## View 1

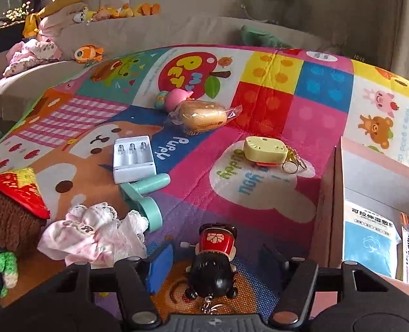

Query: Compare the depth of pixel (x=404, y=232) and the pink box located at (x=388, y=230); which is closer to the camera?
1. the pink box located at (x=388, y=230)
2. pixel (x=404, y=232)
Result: 1
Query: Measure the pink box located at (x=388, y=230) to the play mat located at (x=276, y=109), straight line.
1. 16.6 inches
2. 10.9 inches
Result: 2
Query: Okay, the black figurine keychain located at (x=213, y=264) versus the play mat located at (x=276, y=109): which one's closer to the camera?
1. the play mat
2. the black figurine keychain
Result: 2
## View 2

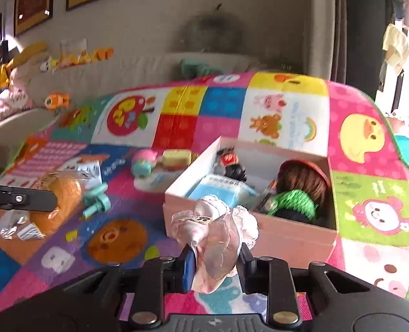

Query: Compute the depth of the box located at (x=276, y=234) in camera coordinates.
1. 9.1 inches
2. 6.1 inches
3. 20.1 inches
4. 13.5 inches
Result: 1
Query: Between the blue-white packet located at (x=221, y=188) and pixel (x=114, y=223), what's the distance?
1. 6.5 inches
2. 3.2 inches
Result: 1
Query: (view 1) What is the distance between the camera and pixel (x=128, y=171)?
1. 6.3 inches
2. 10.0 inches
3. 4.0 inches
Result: 2
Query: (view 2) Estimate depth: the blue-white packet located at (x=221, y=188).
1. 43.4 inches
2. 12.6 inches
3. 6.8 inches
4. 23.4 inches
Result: 2
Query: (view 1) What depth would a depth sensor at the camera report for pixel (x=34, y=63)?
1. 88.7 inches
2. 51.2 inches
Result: 2
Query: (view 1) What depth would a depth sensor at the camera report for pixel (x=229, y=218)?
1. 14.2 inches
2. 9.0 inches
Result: 2
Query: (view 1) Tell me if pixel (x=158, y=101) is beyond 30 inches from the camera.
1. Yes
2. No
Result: 2
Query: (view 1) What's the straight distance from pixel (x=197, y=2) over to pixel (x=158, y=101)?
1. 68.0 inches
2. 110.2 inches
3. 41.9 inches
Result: 3
